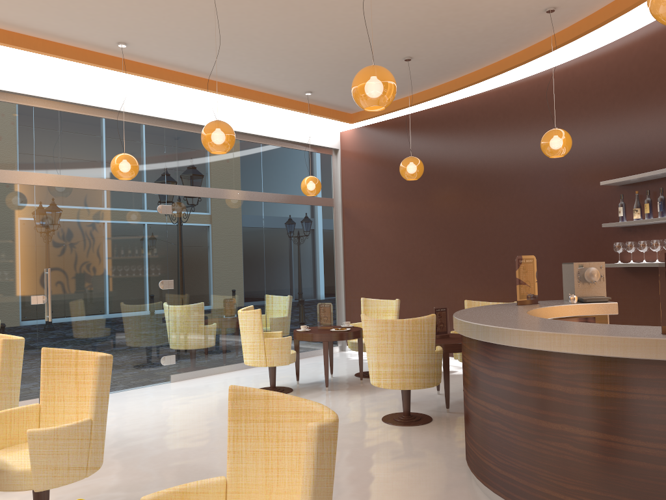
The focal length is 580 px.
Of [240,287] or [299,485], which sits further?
[240,287]

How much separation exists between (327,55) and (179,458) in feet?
15.6

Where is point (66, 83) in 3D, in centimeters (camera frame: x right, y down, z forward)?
(-312, -195, 676)

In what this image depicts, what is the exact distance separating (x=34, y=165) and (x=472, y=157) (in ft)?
18.3

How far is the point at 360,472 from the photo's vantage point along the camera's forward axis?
13.5 ft

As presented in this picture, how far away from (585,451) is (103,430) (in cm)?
263

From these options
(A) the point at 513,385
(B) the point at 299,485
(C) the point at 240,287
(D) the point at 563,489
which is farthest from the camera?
(C) the point at 240,287

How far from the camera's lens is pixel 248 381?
297 inches

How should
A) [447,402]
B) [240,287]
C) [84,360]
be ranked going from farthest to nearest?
[240,287] > [447,402] > [84,360]

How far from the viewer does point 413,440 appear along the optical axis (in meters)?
4.83

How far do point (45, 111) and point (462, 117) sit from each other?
5395 mm

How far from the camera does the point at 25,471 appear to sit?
119 inches

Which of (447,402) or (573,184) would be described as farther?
(573,184)

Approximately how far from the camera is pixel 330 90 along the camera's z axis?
8.31m

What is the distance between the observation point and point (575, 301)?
189 inches

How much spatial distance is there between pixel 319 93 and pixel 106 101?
2.93m

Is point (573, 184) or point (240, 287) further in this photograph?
point (240, 287)

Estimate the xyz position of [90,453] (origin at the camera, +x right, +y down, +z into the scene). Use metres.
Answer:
(-1.35, 1.13, 3.21)

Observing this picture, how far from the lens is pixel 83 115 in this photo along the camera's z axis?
22.9 ft

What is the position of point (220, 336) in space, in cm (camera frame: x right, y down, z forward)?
(-160, 123, 823)

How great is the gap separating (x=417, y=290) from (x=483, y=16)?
4199mm

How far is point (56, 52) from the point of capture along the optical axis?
6.26m

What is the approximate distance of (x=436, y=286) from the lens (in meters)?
8.60
